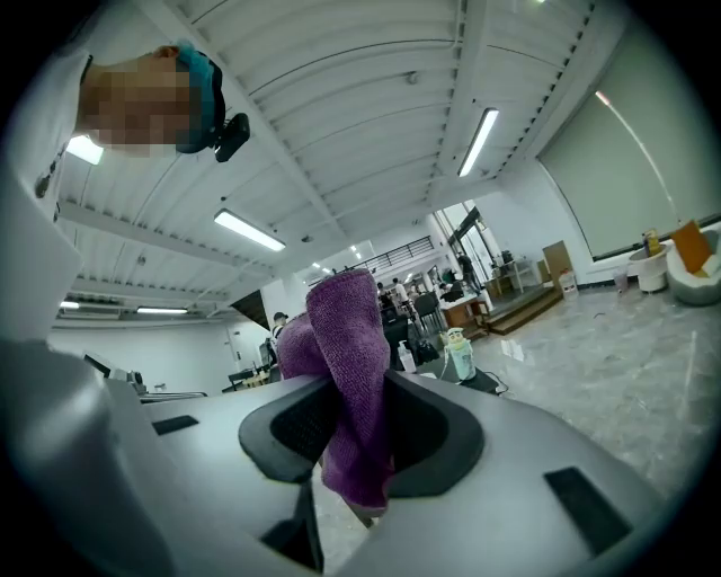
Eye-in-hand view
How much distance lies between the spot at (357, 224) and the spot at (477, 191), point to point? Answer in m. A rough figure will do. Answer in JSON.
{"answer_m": 2.8}
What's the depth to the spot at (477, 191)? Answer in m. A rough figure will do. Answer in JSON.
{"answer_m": 3.1}
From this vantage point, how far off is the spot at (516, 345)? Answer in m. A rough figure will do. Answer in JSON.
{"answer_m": 1.8}
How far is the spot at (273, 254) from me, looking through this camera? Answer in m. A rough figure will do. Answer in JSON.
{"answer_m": 3.2}
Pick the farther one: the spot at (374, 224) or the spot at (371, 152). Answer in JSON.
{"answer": "spot at (374, 224)"}
